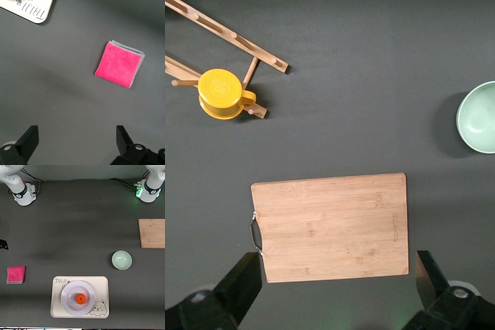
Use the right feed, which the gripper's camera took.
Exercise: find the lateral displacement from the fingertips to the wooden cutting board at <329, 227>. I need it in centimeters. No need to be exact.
5 centimeters left

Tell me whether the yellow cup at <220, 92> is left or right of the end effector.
left

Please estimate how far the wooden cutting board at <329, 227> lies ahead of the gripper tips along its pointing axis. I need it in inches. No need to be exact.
about 16 inches

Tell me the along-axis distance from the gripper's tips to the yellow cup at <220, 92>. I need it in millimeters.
about 292 millimeters

